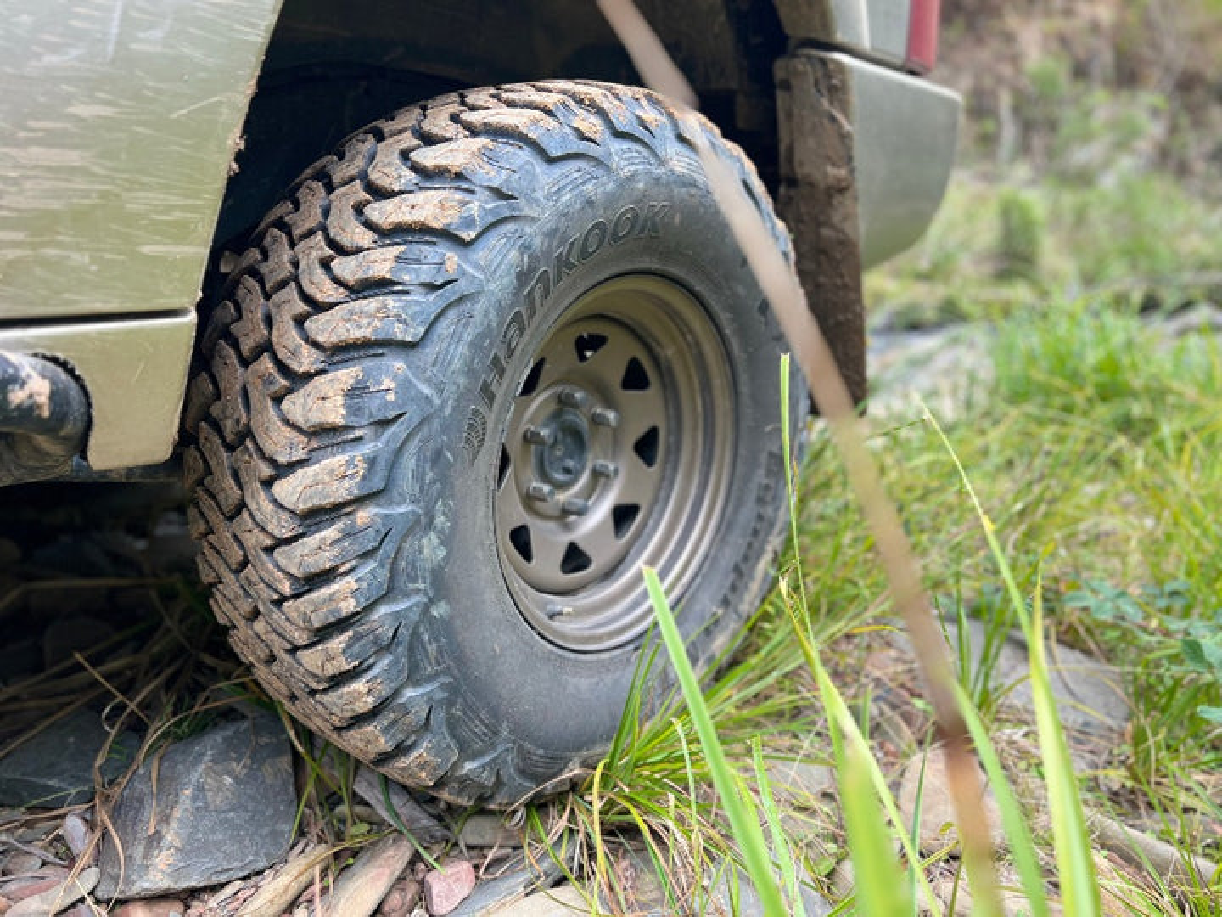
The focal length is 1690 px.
Which is further off, the grass blade @ column 717, row 758 or the off-road tire @ column 435, row 408? Answer: The off-road tire.
how long is the wheel rim actually, not in the image Answer: 1.4 feet.
